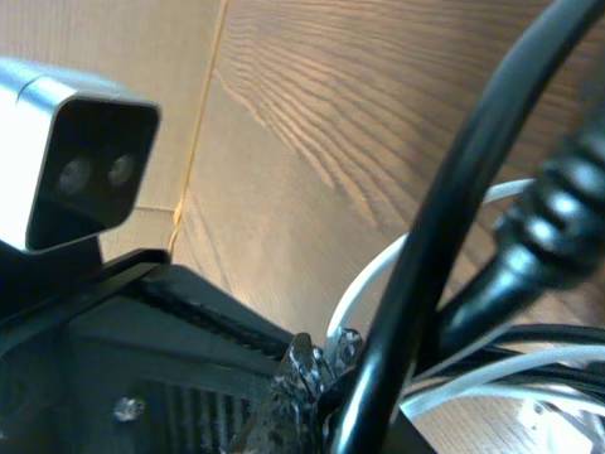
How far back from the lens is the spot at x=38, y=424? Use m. 0.102 m
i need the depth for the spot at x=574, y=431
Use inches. 5.7 in
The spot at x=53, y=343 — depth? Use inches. 4.1 in
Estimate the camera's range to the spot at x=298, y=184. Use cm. 36.0 cm
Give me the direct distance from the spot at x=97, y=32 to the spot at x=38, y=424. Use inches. 24.7 in
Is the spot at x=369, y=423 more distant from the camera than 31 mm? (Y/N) Y
